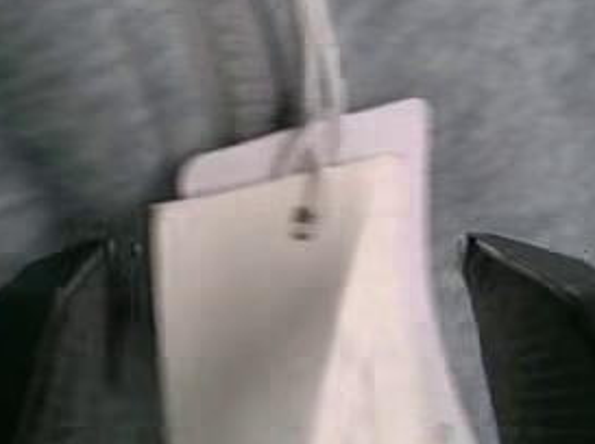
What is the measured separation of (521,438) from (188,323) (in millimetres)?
39

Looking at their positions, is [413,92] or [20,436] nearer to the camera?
[20,436]

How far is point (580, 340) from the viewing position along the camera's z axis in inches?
3.04

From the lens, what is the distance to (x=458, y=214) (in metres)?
0.133

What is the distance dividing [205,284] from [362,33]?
4.5cm

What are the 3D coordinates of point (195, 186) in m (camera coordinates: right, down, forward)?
(-0.013, -0.004, 0.105)

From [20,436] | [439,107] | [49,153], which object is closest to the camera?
[20,436]

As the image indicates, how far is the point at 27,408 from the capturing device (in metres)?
0.067

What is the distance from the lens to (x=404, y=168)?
0.123 m

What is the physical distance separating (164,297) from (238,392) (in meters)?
0.015

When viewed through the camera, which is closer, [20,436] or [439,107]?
[20,436]

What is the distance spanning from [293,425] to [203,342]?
0.016m

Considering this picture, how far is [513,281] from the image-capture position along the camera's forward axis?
0.092 meters

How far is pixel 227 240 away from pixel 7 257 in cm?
2.7

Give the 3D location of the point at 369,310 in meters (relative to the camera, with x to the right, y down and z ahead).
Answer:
(0.009, 0.012, 0.116)

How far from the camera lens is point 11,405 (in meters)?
0.067

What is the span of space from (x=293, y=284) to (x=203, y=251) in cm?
1.3

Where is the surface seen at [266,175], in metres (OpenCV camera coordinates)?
(-0.004, -0.006, 0.110)

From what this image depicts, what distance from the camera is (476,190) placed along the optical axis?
0.135 meters

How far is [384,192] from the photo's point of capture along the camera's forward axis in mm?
120

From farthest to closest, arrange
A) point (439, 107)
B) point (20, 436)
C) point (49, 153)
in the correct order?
point (439, 107)
point (49, 153)
point (20, 436)

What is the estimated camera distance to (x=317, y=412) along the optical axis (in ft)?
0.366

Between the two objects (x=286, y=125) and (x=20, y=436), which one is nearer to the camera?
(x=20, y=436)
